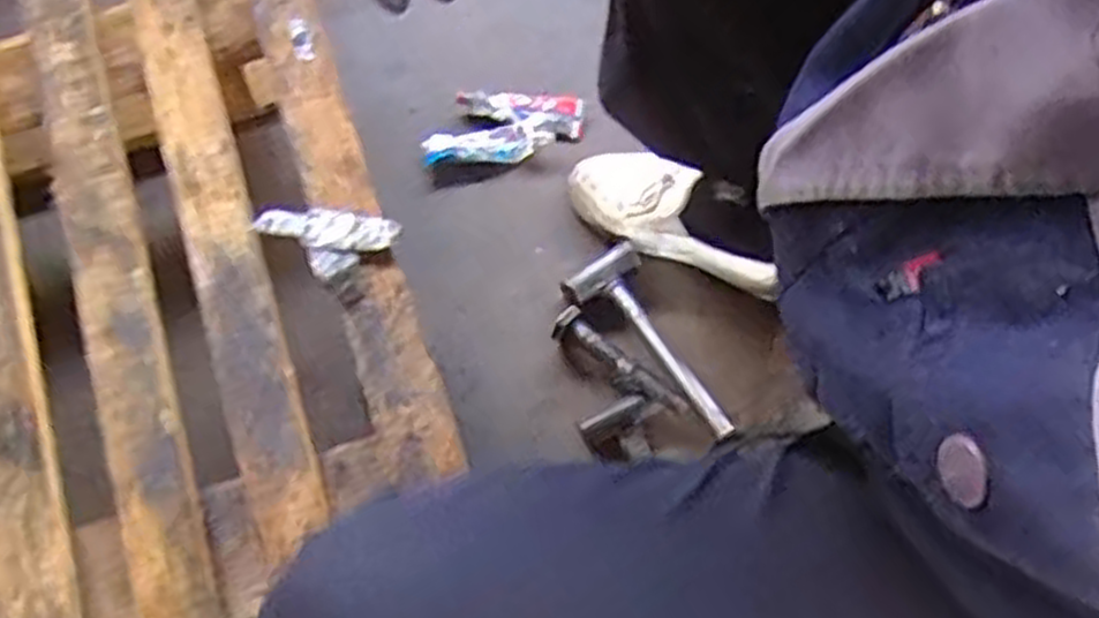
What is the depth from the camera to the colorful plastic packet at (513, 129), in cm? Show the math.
Edge pixels: (422, 141), (582, 137)
Actual size across the view: about 15.3 cm
Apparent size = sqrt((582 - 422)^2 + (141 - 137)^2) = 160 px
Focal length: about 920 px
Depth = focal length * actual size / apparent size = 920 * 15.3 / 160 = 88.0 cm
